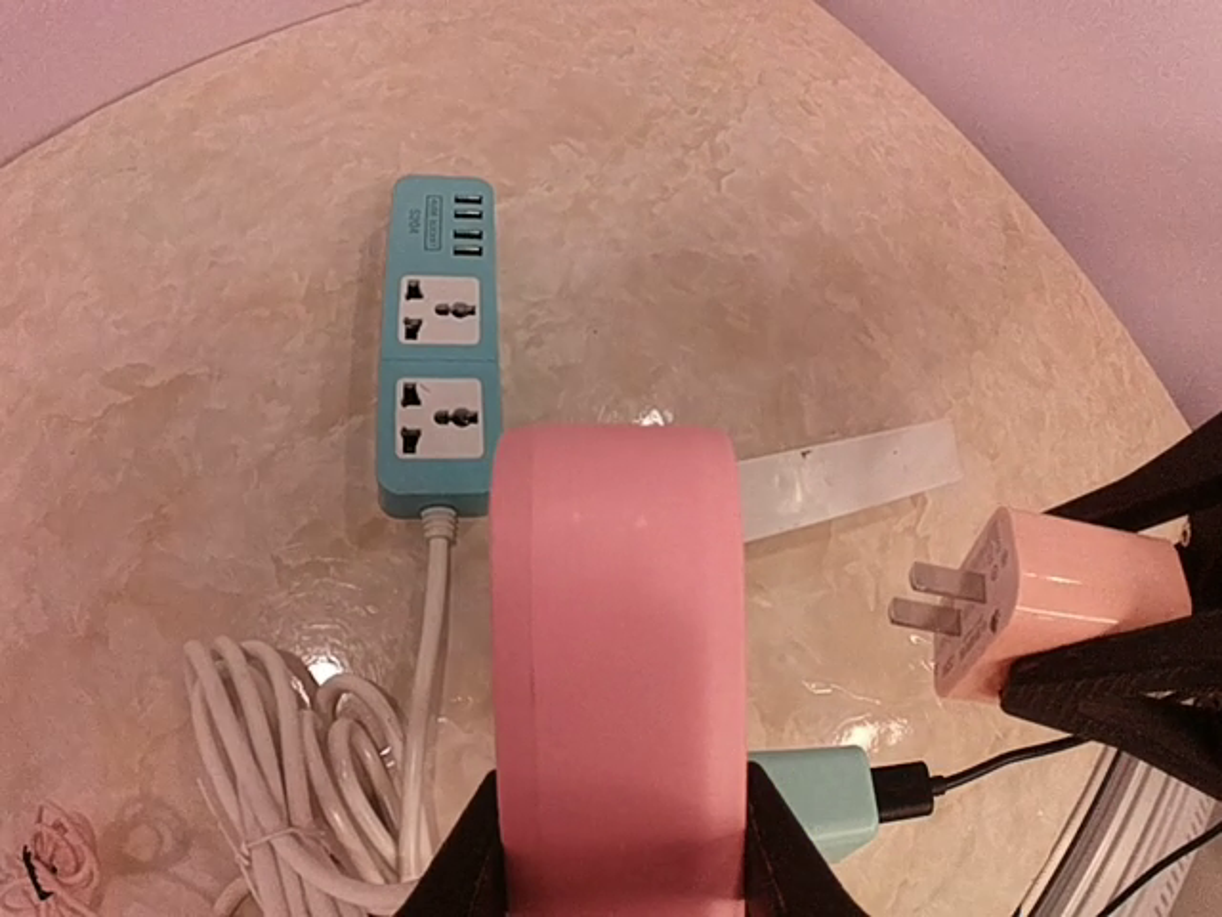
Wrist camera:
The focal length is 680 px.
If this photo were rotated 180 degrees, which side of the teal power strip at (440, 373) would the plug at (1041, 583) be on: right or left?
left
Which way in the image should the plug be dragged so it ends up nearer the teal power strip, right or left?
left
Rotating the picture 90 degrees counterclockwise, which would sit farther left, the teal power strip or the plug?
the teal power strip
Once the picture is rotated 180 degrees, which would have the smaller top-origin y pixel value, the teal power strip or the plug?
the plug
